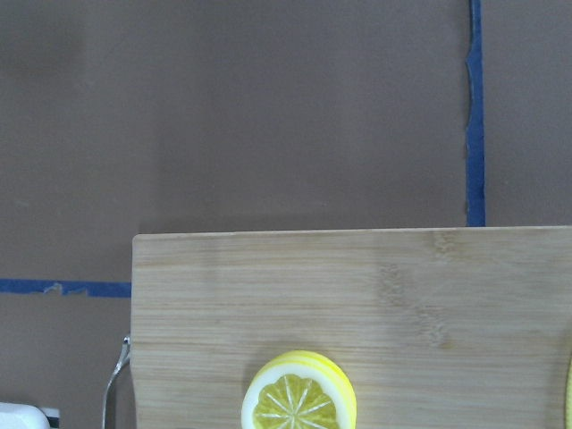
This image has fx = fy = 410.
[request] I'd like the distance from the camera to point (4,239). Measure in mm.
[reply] ~297 mm
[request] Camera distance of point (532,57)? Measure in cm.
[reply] ~24.3 cm
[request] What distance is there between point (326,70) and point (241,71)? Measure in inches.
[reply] ~2.2 in
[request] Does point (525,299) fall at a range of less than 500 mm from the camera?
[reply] Yes
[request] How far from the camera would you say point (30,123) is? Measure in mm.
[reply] ~299 mm
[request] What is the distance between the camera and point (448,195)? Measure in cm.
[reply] ~24.6 cm
